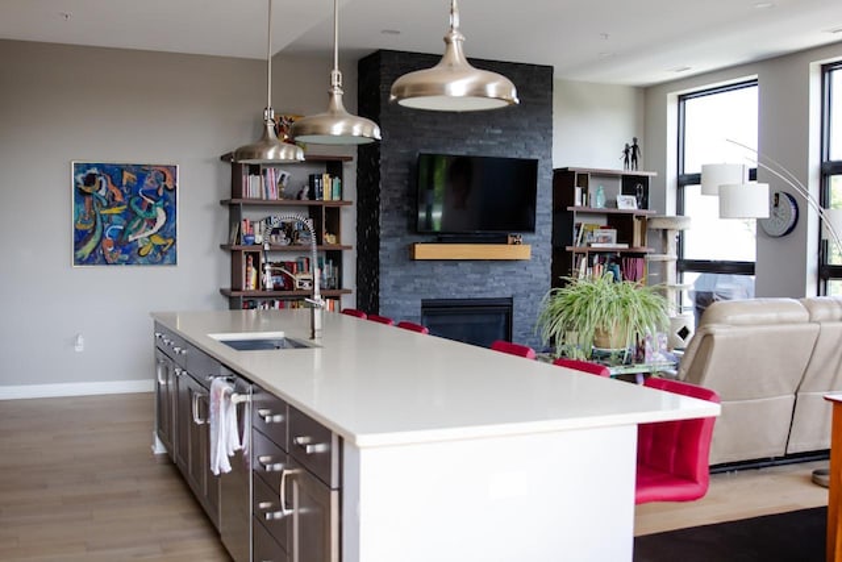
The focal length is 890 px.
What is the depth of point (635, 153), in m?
9.363
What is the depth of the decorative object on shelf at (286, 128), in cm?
775.8
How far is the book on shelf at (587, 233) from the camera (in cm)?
896.9
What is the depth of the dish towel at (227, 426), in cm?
325.6
